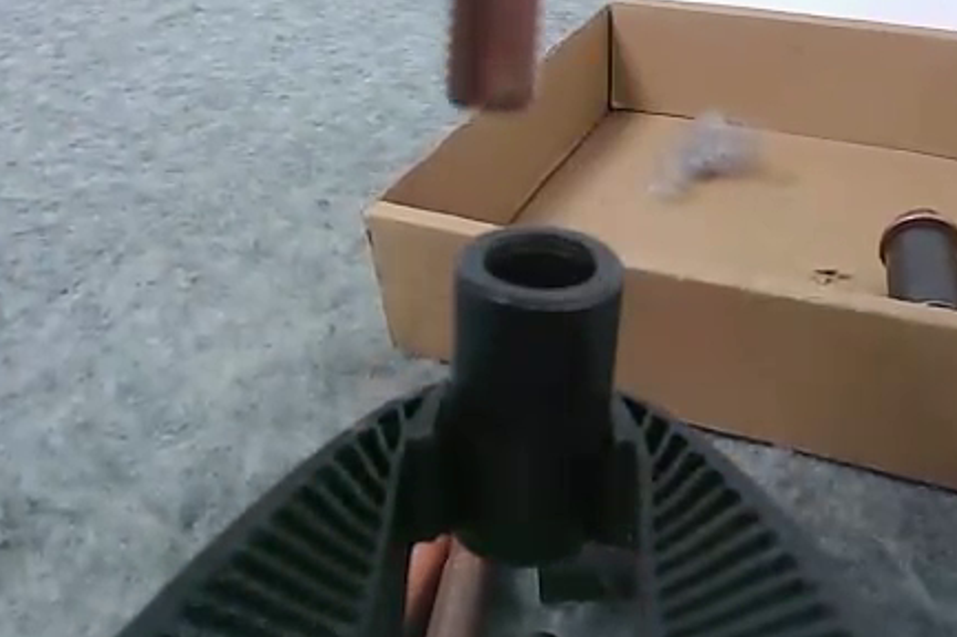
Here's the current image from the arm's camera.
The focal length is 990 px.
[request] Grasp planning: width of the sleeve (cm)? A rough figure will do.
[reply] around 2 cm
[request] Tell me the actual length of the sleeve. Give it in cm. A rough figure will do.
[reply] around 4 cm
